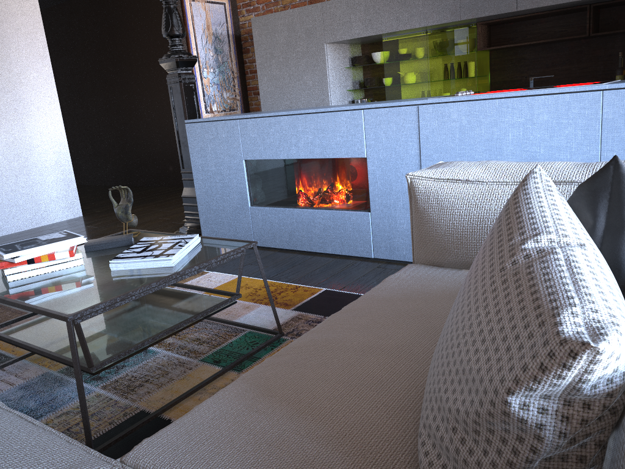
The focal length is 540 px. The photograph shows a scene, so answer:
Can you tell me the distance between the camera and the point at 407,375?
974 millimetres

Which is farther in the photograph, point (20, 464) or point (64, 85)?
point (64, 85)

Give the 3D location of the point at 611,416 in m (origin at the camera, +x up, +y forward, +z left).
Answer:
(-0.17, 0.52, -0.29)

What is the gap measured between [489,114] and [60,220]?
421cm

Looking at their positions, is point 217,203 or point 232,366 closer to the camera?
point 232,366

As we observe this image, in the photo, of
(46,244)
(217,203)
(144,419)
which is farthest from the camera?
(217,203)

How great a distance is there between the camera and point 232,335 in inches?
85.9

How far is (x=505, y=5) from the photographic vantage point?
439cm

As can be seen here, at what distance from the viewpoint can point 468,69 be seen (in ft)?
16.5

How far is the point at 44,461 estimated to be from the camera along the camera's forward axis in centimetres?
87

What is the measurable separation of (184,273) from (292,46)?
14.7ft

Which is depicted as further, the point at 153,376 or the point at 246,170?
the point at 246,170

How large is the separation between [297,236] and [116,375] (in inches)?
61.0

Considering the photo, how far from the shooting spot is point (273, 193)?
3.32 meters

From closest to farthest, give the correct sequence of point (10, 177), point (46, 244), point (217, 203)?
point (46, 244) < point (217, 203) < point (10, 177)

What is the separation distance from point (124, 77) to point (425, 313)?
6464 millimetres

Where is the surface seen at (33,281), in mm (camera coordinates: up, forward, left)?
(-144, 1775, 914)

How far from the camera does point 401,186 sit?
9.14ft

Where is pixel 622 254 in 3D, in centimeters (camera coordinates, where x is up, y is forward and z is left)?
(-2, 75, -43)

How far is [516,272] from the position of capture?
24.6 inches

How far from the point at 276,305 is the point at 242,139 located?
1.29m

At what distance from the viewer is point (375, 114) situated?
9.07 ft

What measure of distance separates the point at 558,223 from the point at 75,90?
785 cm
